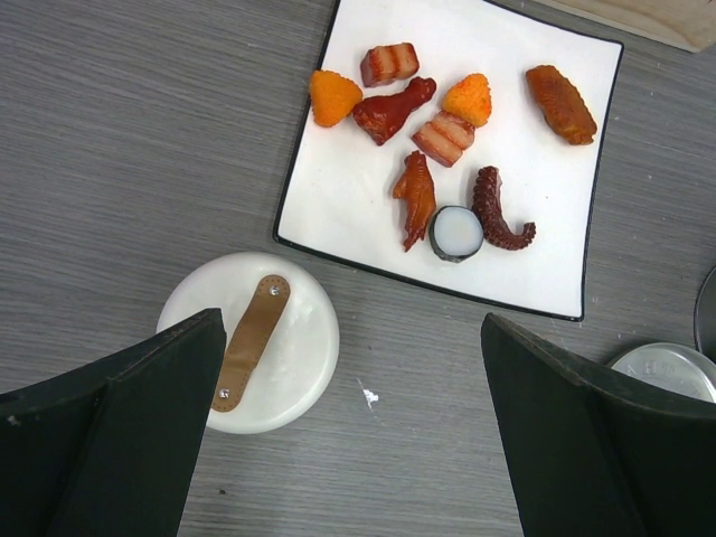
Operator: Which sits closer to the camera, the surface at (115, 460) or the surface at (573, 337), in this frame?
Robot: surface at (115, 460)
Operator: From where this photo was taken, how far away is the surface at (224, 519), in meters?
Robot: 0.263
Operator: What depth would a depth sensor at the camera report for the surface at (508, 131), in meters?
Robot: 0.313
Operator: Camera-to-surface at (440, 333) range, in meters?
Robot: 0.301
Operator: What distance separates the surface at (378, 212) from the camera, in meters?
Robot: 0.285
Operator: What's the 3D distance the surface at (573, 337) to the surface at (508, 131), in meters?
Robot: 0.158
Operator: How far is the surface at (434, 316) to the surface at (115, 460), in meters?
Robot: 0.240
